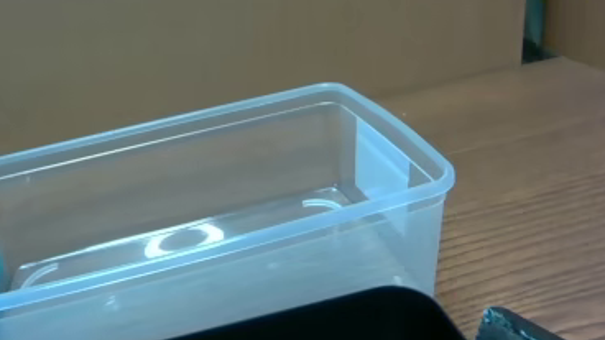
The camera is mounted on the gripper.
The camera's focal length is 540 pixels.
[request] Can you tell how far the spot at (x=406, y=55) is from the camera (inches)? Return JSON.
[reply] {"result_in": 26.1}
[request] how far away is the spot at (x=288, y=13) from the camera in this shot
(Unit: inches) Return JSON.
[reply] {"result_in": 23.3}
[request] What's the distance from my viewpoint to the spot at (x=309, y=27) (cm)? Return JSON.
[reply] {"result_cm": 60.8}
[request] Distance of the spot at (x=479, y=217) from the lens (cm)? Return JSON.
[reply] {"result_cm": 44.4}
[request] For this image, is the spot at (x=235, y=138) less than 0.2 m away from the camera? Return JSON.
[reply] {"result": false}
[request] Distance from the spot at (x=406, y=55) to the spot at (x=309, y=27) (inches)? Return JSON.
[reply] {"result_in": 5.1}
